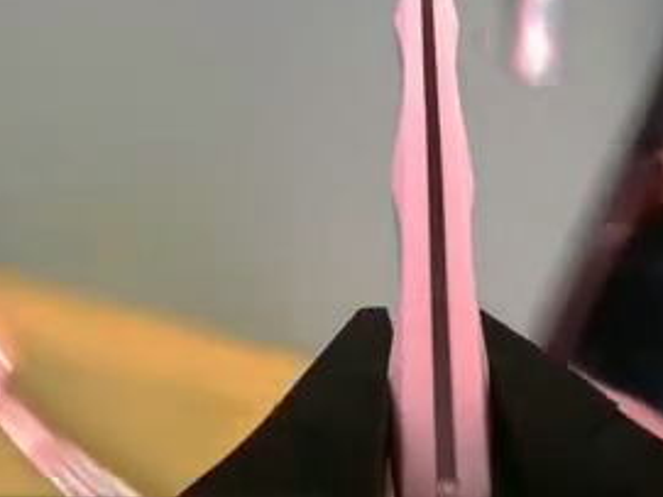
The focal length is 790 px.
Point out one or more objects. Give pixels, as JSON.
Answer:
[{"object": "mint spoon", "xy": [434, 194]}]

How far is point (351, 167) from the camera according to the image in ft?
0.917

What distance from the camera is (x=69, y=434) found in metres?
0.258

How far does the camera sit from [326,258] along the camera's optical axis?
28.4 centimetres

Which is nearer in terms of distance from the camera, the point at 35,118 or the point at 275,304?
the point at 35,118

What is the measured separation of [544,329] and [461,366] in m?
0.264

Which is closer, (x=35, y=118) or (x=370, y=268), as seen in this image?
(x=35, y=118)

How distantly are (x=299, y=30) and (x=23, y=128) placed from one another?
9.3 cm

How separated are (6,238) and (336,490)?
20.3cm

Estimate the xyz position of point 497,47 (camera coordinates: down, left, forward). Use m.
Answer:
(-0.076, -0.063, 0.294)

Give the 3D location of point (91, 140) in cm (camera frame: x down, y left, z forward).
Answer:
(-3.3, 7.3, 24.0)

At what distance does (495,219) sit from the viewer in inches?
12.25

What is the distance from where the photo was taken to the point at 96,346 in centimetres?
25.5

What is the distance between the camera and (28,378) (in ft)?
0.812

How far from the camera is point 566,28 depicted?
30.5 cm

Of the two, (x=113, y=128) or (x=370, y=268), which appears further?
(x=370, y=268)

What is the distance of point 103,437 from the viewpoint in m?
0.263

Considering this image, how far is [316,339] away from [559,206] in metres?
0.116
